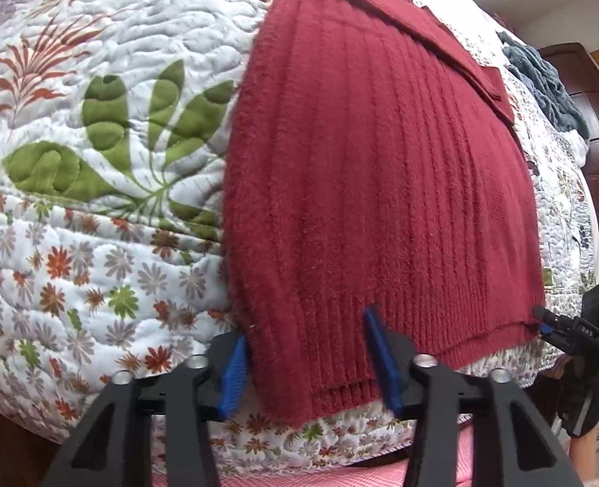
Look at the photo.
Input: What's the difference between how far the sleeve @ [419, 24] is and how far point [225, 345] is from the camera? Tell me briefly.
Output: 161 mm.
Input: Depth of point [165, 339] from the viewer? Tell me briefly.
Output: 99 mm from the camera.
Input: i need the depth for the dark red knit sweater @ [376, 172]
Tell me briefly.
Output: Estimated at 158 mm.
